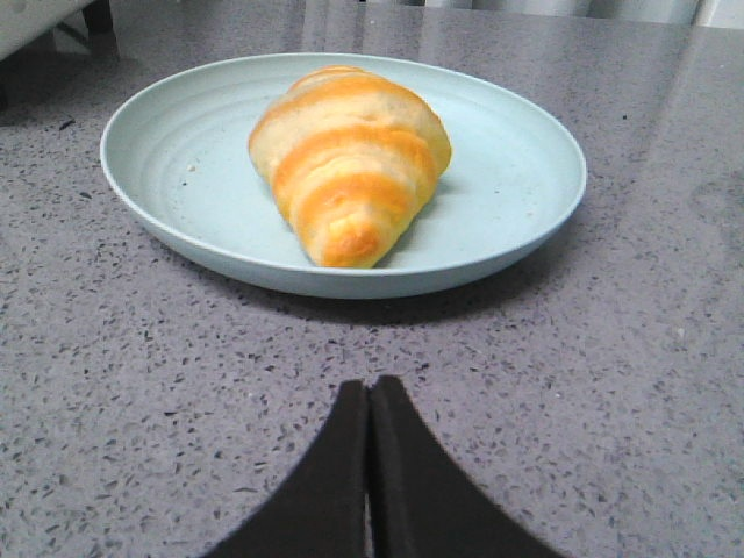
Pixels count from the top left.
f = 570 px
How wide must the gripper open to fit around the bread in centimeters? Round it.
8
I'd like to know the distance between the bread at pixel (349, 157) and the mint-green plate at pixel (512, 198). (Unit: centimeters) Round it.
9
